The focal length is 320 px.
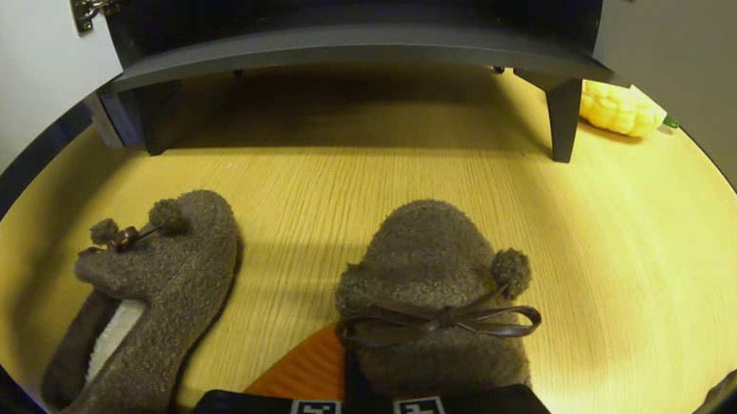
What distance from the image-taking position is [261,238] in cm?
23.5

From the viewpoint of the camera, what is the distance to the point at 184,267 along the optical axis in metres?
0.157

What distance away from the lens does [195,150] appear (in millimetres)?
329

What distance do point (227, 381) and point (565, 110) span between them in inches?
14.50

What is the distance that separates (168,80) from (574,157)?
0.418 meters

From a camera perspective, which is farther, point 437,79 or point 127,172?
point 437,79

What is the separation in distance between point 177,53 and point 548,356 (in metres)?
0.430

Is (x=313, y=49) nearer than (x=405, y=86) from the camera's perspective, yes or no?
Yes

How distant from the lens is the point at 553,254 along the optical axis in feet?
0.666

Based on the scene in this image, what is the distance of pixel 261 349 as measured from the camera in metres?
0.169

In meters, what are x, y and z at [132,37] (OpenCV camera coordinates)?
(-0.274, -0.215, 0.222)

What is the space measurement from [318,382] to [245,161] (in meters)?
0.274

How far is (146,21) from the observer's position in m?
0.233

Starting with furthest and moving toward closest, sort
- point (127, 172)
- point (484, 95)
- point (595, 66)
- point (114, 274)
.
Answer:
point (484, 95) → point (127, 172) → point (595, 66) → point (114, 274)

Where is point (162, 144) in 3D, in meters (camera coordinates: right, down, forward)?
(-0.267, -0.087, 0.329)

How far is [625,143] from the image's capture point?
0.295 m

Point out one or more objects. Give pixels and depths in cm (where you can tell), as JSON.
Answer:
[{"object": "wooden floor", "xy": [638, 254]}, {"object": "bottom shelf", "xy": [359, 47], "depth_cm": 18.9}]

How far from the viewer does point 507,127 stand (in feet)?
1.074
